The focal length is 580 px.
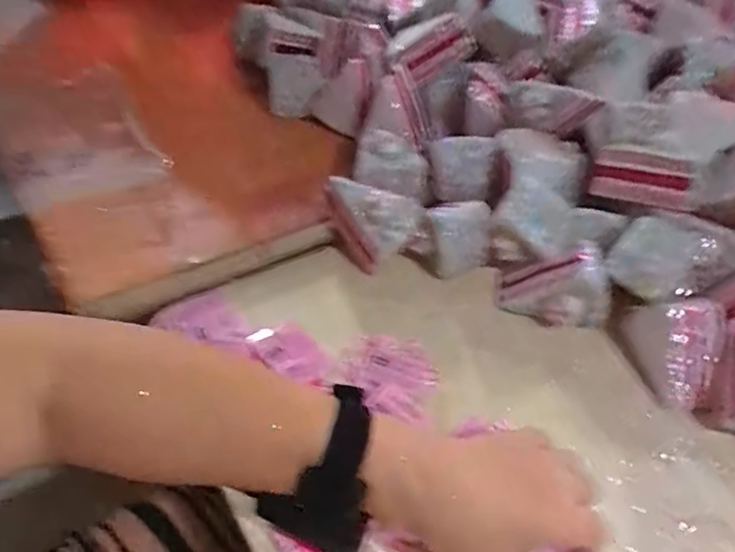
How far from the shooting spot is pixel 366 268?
21.36 inches

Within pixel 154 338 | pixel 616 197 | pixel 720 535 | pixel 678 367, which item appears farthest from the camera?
pixel 616 197

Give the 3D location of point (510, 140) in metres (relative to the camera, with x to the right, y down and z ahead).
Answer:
(0.135, -0.128, 0.551)

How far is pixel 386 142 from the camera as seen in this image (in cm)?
56.0

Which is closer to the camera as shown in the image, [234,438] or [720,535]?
[234,438]

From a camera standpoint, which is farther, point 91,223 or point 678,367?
point 91,223

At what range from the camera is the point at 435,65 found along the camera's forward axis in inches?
25.02

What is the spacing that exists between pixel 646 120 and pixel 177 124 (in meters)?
0.995

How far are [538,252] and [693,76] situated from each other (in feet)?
0.952

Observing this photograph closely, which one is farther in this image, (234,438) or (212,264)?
(212,264)

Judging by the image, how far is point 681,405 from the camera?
1.556 feet

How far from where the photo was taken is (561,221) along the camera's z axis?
1.730ft

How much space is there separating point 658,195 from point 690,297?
9.7cm

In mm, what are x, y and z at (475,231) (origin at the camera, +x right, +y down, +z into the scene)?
(99, -40, 534)

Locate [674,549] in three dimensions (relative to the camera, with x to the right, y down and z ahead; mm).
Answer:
(212, 189, 403)

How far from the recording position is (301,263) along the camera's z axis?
0.548 m

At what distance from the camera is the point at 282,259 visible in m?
0.546

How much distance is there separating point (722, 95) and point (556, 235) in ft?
0.845

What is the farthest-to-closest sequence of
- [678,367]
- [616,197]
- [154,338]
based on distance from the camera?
[616,197]
[678,367]
[154,338]

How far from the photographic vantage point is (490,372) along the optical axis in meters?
0.487

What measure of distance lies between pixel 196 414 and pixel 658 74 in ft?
1.939

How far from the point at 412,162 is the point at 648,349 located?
0.883ft

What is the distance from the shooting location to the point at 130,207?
552mm
